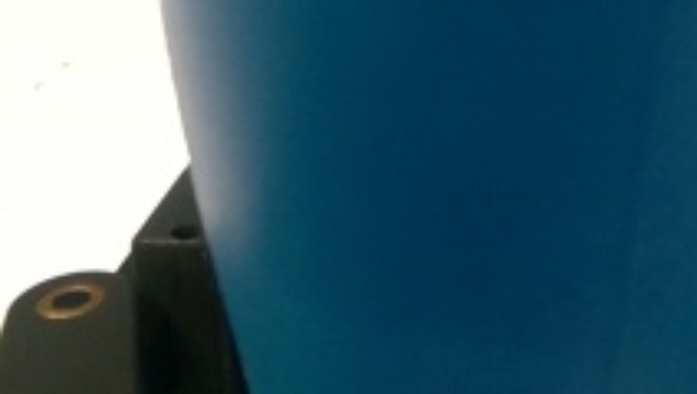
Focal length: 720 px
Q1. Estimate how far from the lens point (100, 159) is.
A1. 182 millimeters, roughly.

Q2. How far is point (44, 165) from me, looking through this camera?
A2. It's 182 millimeters away.

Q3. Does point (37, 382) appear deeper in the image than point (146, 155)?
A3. no

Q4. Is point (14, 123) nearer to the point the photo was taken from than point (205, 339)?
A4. no

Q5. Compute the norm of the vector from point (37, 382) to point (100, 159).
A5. The distance is about 123 millimeters.

